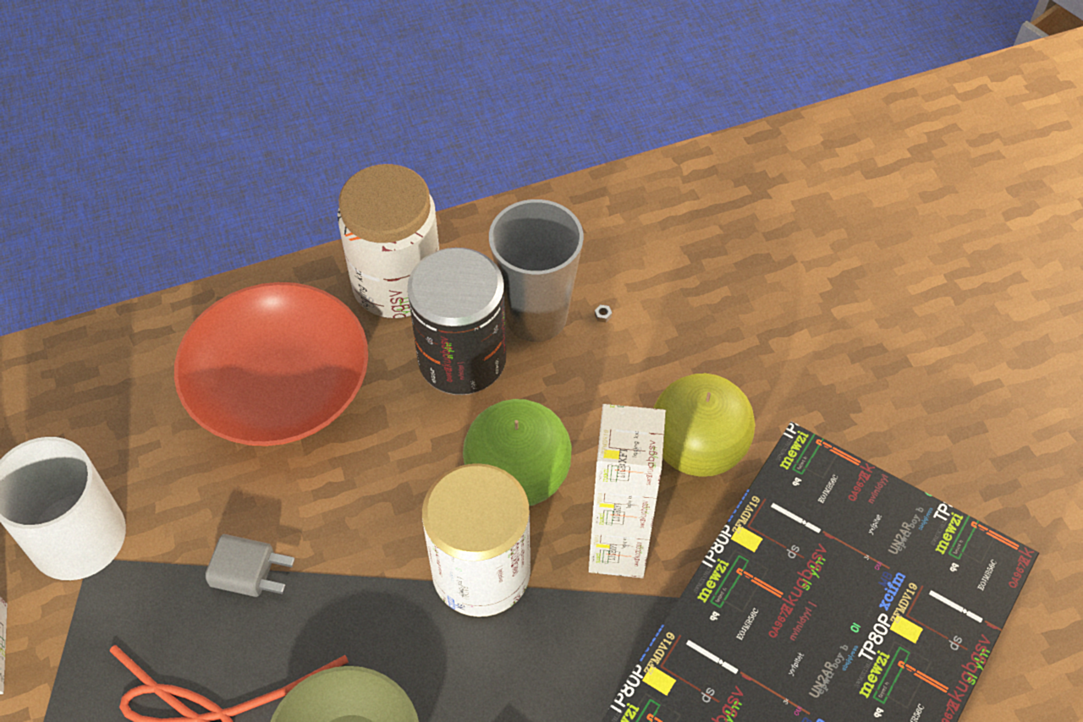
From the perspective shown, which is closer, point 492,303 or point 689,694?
point 689,694

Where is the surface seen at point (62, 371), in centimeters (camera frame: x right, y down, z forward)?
(-39.9, 0.9, 109.6)

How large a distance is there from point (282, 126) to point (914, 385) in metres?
1.342

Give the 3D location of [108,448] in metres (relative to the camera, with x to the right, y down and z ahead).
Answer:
(-0.348, 0.070, 1.057)

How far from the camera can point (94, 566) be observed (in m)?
0.991

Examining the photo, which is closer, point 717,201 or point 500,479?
point 500,479

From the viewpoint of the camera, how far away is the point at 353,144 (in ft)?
6.950

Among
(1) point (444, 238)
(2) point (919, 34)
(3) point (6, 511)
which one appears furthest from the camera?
(2) point (919, 34)

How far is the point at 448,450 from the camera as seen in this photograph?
3.464 feet

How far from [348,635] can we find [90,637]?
0.190 m

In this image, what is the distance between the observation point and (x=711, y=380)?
100.9cm

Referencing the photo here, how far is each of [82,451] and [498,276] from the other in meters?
0.333

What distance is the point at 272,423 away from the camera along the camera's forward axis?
3.491 feet

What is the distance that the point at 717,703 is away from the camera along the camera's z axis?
2.929ft

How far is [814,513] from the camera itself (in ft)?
3.180

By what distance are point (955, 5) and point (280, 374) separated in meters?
1.650

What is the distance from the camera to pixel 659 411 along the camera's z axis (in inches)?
34.20
